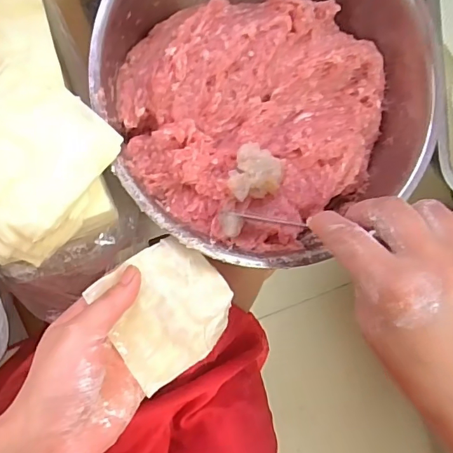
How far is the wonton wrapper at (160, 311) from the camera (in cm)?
31.2
